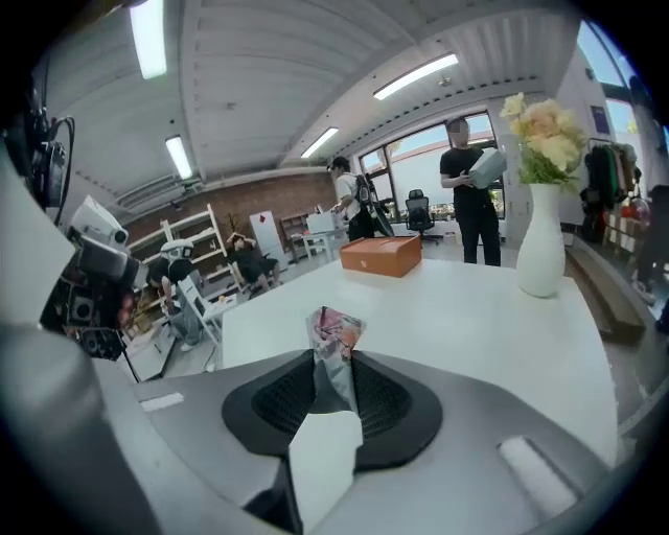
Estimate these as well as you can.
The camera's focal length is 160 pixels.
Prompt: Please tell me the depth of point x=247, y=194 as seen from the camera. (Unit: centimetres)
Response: Approximately 341.1 cm.

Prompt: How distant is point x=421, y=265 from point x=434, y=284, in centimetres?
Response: I get 11.5 cm.

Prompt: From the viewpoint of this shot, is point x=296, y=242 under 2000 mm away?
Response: No.

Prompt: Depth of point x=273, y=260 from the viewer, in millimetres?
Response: Its depth is about 2633 mm.

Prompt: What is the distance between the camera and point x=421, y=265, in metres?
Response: It's 0.425 m away.

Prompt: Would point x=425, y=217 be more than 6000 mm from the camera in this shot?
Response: No.

